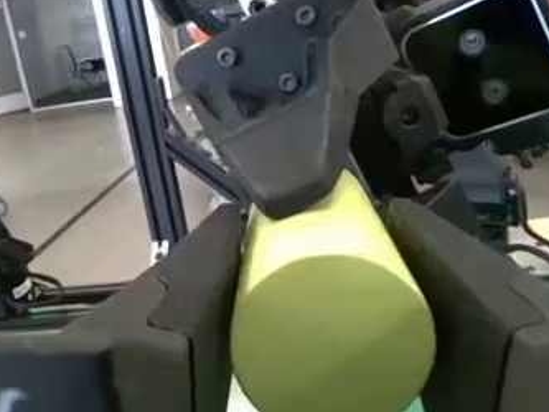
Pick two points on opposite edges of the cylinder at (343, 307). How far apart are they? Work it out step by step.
Actual span ≈ 2.8 cm
Opposite edges: (232, 354), (413, 278)
Apparent span = √((413 − 232)² + (354 − 278)²) = 196 px
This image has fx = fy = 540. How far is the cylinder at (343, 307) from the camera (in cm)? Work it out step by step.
Depth = focal length × actual span ÷ apparent span = 540 × 2.8 ÷ 196 = 7.7 cm
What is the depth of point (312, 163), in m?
0.097
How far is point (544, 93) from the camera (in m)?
0.168
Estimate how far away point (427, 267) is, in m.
0.080
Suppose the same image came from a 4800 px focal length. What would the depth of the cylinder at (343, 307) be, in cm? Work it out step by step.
Depth = focal length × actual span ÷ apparent span = 4800 × 2.8 ÷ 196 = 68.6 cm
